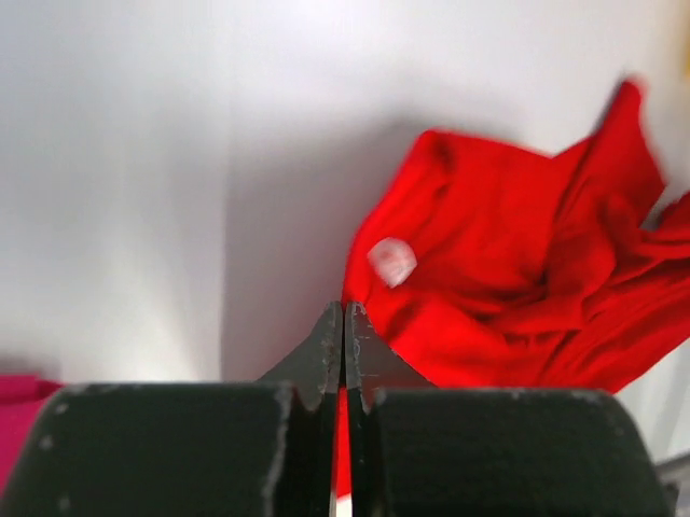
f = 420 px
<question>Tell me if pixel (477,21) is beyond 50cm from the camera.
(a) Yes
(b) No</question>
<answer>b</answer>
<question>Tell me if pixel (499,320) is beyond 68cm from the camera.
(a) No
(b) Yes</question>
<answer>a</answer>
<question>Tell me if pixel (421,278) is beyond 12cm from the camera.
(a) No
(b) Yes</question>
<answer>b</answer>
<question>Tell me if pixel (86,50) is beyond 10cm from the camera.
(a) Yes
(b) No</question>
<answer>a</answer>
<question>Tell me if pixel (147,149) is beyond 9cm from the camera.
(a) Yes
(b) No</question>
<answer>a</answer>
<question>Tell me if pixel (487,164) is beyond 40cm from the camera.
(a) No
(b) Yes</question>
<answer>a</answer>
